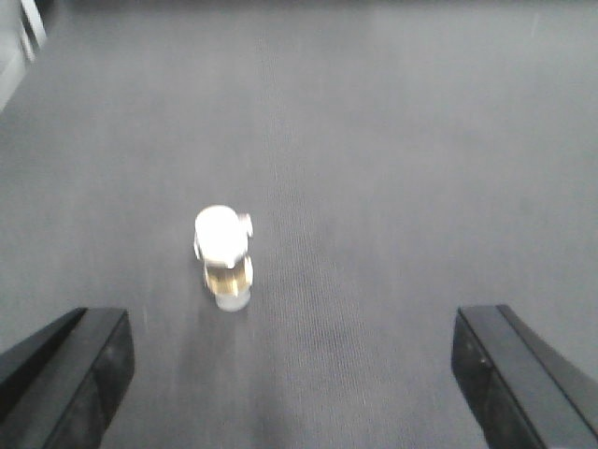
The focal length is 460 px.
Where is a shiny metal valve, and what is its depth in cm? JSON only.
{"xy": [222, 229], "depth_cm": 34.8}
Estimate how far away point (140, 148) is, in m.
0.541
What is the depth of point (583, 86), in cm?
64.3
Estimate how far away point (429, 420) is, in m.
0.351
